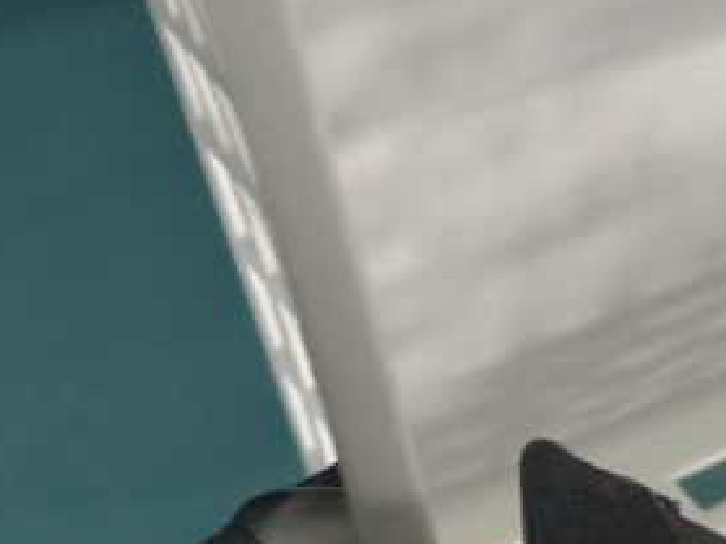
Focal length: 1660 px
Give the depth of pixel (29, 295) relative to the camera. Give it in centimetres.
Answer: roughly 22.8 centimetres
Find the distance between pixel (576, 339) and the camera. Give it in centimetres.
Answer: roughly 24.2 centimetres
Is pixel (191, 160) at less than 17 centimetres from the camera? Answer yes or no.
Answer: no
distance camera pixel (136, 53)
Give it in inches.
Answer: roughly 8.8 inches
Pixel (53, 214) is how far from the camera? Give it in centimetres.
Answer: roughly 22.6 centimetres
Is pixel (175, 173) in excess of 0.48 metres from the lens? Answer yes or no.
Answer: no
